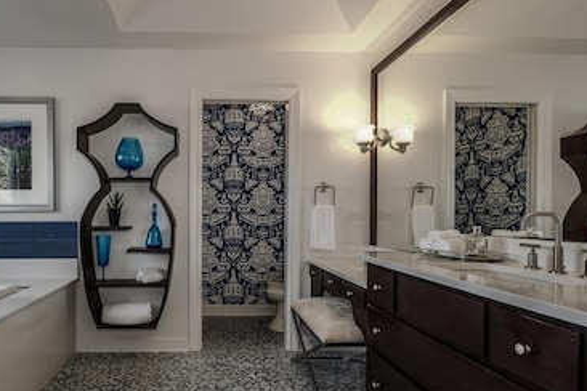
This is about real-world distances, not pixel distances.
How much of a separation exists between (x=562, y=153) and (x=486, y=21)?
71cm

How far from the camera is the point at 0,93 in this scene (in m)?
2.14

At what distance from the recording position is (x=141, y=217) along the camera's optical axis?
2.42m

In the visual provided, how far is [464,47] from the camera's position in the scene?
6.53ft

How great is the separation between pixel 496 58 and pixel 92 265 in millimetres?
2547

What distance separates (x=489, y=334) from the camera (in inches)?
44.0

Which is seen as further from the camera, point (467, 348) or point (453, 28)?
point (453, 28)

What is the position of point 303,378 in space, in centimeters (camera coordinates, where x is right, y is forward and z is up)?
(2, 219, -113)

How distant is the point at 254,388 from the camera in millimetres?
1984

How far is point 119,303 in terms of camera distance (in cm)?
223

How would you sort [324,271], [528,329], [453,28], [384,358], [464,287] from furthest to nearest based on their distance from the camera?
[324,271], [453,28], [384,358], [464,287], [528,329]

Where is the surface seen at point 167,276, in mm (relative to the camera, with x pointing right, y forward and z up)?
(-924, 2345, -581)

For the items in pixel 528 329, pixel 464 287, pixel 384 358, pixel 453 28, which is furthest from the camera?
pixel 453 28

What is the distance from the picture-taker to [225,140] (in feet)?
12.2

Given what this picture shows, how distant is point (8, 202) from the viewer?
2106mm

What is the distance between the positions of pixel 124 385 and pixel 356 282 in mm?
1450

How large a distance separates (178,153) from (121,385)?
1.57 m

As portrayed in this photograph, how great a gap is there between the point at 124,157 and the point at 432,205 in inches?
75.7

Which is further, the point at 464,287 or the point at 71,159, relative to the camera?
the point at 71,159

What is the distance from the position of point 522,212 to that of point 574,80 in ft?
1.62

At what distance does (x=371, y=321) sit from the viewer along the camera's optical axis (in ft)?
5.56

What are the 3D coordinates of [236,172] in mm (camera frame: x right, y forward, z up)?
(-673, 3745, 241)

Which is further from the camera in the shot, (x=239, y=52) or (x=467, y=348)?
(x=239, y=52)
